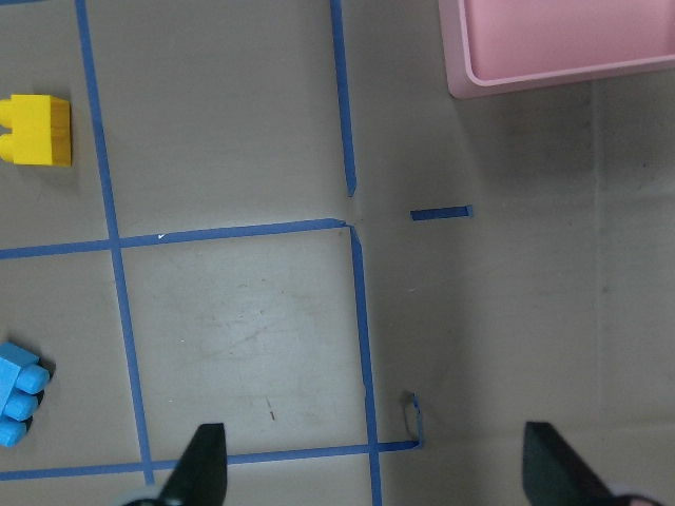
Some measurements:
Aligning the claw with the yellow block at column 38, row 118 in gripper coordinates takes 29.0 cm left and 14.9 cm up.
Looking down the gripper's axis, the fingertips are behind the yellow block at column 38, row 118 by 30.0 cm.
